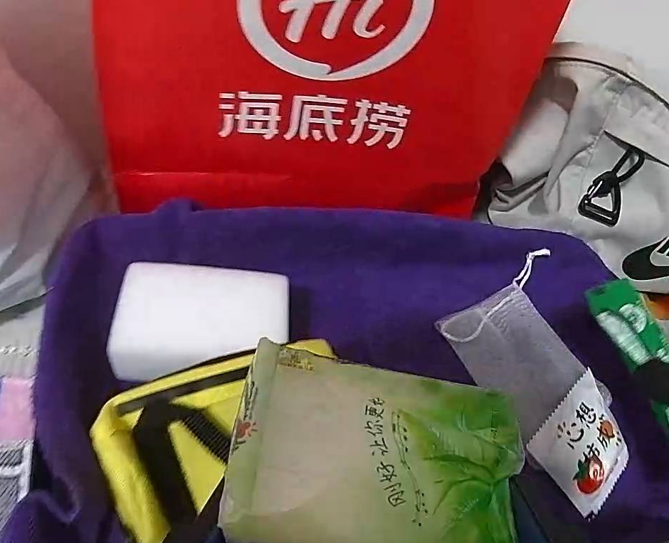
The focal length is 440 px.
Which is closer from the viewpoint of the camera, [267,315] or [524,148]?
[267,315]

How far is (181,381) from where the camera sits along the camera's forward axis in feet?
0.526

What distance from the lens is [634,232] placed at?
275 mm

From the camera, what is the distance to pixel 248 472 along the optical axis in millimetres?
82

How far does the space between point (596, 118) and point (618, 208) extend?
0.228ft

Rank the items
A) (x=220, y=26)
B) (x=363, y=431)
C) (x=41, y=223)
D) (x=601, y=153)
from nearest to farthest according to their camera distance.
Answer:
1. (x=363, y=431)
2. (x=220, y=26)
3. (x=41, y=223)
4. (x=601, y=153)

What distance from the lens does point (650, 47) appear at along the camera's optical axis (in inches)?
11.89

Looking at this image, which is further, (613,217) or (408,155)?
(613,217)

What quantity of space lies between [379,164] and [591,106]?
151 millimetres

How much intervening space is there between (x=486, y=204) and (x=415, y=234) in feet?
0.388

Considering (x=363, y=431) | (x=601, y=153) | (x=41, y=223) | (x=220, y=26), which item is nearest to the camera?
(x=363, y=431)

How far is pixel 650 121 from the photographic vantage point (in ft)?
0.774

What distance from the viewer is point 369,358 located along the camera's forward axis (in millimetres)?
227

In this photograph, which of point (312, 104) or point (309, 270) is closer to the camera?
point (312, 104)

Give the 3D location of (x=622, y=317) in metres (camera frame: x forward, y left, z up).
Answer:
(0.180, -0.140, -0.016)

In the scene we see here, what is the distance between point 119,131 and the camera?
0.209m

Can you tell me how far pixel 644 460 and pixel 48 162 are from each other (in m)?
0.385

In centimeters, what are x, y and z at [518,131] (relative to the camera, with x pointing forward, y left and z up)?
(28.0, -12.5, 10.4)

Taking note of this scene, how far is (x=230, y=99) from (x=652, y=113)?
0.884 feet

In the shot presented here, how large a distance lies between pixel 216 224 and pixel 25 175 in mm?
113

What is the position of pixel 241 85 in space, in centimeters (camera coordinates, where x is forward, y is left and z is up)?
(20.0, 4.6, 9.3)

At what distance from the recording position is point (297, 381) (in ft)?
0.321

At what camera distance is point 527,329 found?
0.828ft
